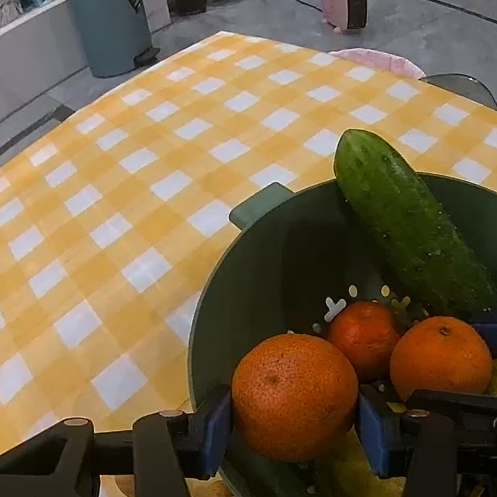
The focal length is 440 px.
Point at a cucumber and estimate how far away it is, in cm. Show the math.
Location: (421, 246)
Endpoints: (342, 135), (468, 312)
Span in the image = sqrt((468 - 342)^2 + (312 - 135)^2) = 217 px
Real span ≈ 10.4 cm
Distance from the camera = focal length * real span / span in the image = 440 * 10.4 / 217 = 21.1 cm
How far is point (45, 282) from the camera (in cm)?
29.1
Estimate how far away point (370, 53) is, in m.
0.817
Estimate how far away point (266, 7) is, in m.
1.594
